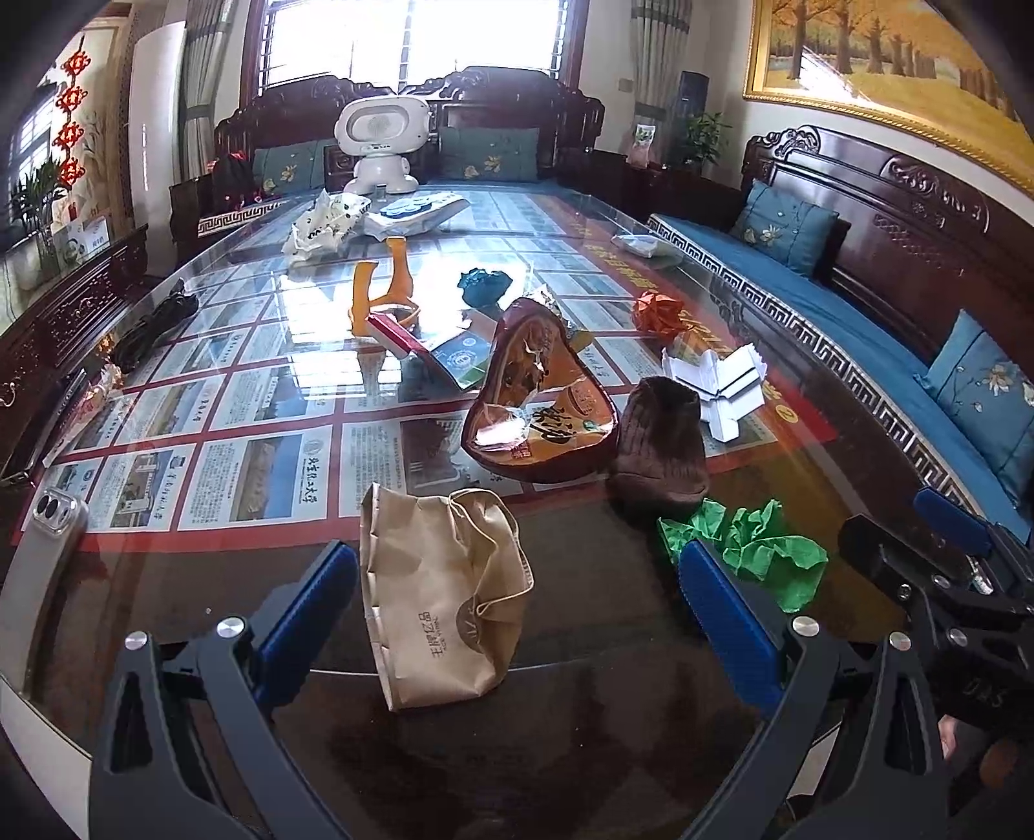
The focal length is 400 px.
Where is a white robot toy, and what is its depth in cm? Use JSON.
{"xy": [382, 146], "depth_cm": 79.3}
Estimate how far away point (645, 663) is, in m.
0.14
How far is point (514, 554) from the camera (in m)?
0.14
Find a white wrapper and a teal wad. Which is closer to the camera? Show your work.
White wrapper: pixel (324, 223), depth ≈ 45.2 cm
Teal wad: pixel (485, 285), depth ≈ 34.0 cm
Compare the depths: 34.0 < 45.2
Closer: teal wad
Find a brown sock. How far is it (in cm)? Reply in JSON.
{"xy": [660, 443], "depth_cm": 22.1}
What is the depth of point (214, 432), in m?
0.21
